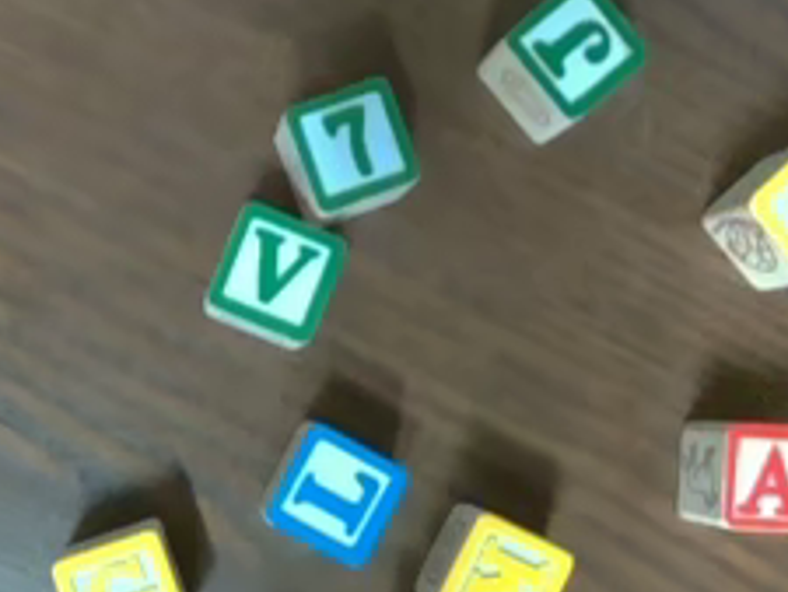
Q1. Measure the straight-line distance from the green-framed cube at (341, 134) to the yellow-faced cube at (117, 579). Answer in centimetres. Leave out the unit.
A1. 13.3

Q2. Judging by the image, how wide do you think the green-framed cube at (341, 134) is, in centimetres? Leave out the unit.
A2. 3.4

